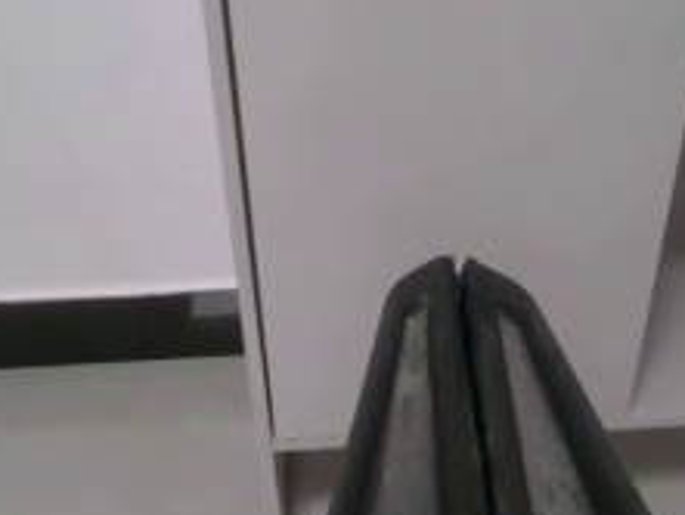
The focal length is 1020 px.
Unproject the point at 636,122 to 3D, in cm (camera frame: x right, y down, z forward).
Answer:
(13.0, -5.9, 45.3)

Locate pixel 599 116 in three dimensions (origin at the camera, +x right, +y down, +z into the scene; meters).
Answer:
(0.113, -0.061, 0.449)

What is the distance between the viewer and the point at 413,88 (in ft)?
1.428

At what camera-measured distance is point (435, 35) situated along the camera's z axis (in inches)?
16.64

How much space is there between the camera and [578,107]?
1.464ft

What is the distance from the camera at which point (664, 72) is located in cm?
44.0

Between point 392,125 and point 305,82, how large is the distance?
4.3 centimetres

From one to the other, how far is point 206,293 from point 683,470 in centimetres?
35.7

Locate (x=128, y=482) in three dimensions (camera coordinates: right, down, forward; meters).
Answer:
(-0.145, 0.153, 0.682)

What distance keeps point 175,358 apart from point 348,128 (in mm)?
370

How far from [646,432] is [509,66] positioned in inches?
13.93

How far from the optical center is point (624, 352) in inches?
20.94

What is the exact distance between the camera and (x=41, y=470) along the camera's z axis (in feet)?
2.263

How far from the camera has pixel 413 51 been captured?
0.425 metres

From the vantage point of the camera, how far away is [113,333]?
2.467 feet

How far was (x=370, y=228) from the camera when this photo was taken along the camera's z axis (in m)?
0.473
